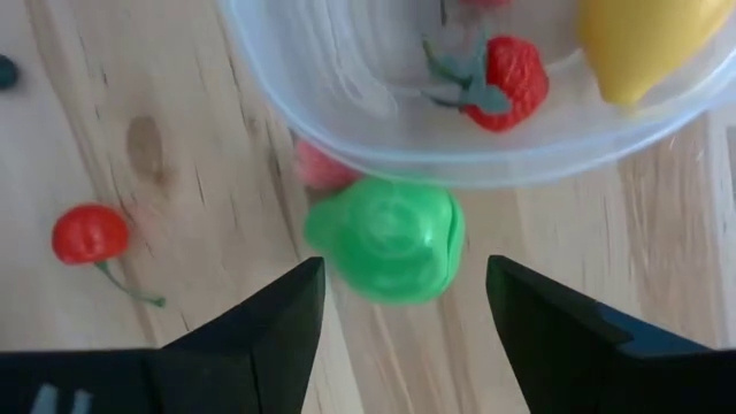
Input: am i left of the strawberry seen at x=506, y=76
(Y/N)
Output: Y.
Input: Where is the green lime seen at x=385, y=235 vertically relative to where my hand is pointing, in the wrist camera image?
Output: 0.7 centimeters up.
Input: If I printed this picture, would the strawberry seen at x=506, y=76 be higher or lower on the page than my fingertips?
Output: Higher.
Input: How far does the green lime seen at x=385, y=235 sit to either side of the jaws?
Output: 0.8 centimeters left.
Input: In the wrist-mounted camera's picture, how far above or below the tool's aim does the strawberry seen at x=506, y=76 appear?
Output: 5.4 centimeters up.
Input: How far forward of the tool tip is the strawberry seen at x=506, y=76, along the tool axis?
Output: Approximately 3.2 centimeters.
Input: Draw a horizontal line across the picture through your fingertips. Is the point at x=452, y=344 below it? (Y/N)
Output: Y.
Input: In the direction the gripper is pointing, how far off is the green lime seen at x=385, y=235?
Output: Approximately 1.1 centimeters.
